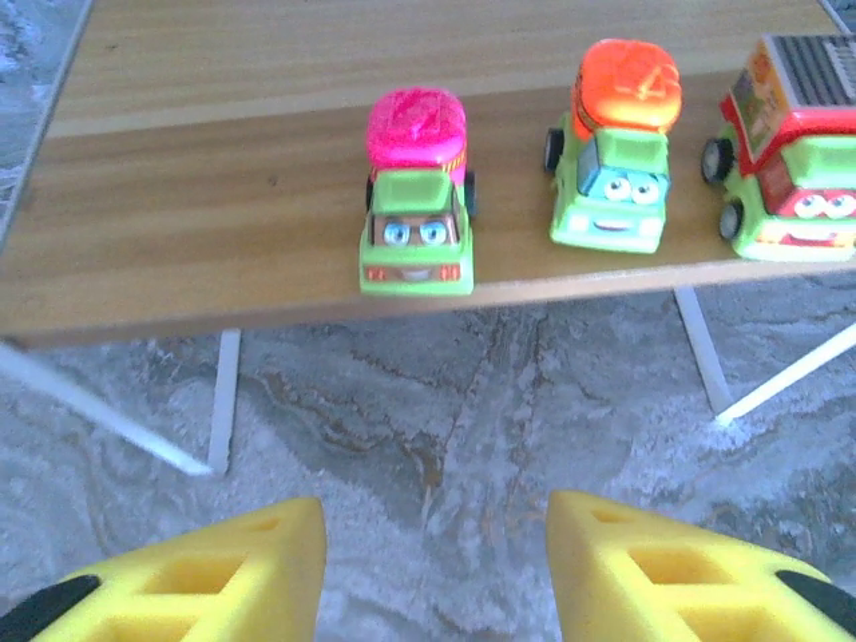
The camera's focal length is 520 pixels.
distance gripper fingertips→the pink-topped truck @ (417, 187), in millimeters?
roughly 74 millimetres
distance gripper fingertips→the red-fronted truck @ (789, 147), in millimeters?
roughly 123 millimetres
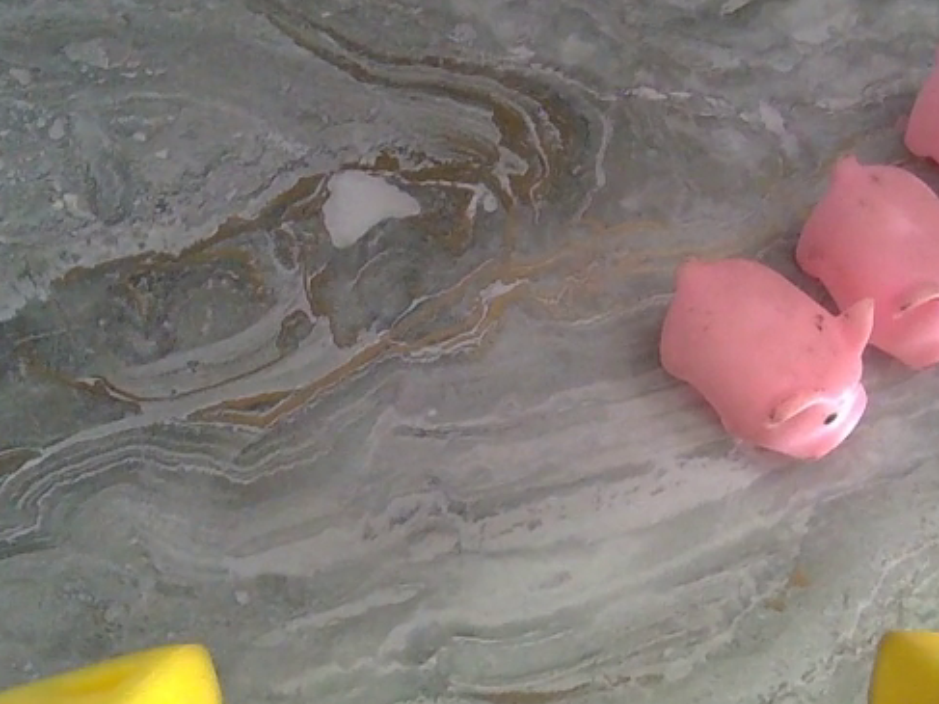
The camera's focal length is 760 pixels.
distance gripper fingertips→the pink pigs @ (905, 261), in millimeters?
roughly 118 millimetres
